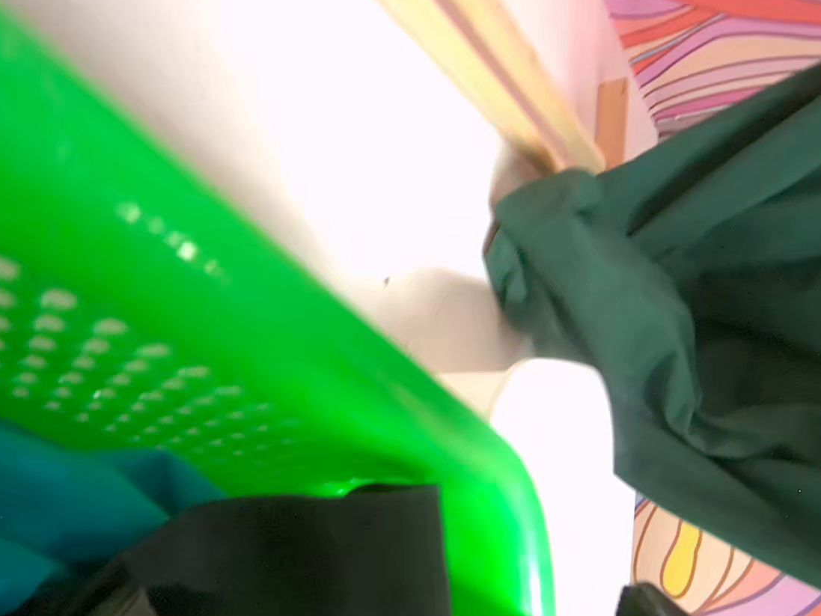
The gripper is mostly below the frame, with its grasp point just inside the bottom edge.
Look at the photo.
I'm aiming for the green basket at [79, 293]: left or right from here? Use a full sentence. Relative to my fingers, the green basket at [79, 293] is on my left.
